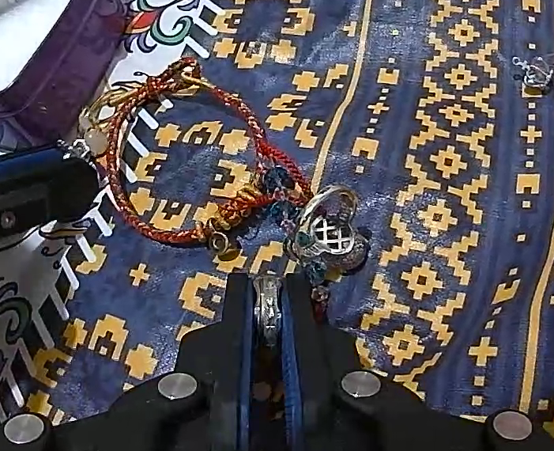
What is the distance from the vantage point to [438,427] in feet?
0.245

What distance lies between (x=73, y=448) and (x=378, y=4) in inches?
6.49

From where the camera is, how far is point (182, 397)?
80 mm

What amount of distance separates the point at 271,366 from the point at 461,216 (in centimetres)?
6.5

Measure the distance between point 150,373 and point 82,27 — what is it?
13.0cm

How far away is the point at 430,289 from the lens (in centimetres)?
12.3

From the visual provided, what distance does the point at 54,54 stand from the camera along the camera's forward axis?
0.157 m

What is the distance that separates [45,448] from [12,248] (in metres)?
0.108

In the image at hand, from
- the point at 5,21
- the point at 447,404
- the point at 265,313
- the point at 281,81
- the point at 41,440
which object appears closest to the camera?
the point at 41,440

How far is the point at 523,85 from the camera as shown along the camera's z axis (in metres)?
0.140

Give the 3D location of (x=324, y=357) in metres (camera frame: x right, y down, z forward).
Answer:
(0.009, 0.026, 0.092)

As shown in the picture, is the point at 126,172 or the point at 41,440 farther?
the point at 126,172

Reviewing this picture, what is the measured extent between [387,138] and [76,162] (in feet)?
0.322

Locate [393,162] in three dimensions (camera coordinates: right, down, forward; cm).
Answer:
(3.4, -1.8, 13.8)

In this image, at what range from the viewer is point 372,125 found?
14.5 centimetres

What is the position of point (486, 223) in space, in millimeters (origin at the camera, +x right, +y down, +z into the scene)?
(58, 1, 126)

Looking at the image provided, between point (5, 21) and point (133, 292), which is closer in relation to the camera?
point (133, 292)

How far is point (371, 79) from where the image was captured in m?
0.158

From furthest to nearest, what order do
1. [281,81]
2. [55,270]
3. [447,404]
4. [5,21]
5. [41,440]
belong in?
[5,21]
[281,81]
[55,270]
[447,404]
[41,440]

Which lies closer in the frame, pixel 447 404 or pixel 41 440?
pixel 41 440

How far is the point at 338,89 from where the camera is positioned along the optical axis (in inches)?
6.26

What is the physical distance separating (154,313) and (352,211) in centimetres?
6.1

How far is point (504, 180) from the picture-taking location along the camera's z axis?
0.129 meters
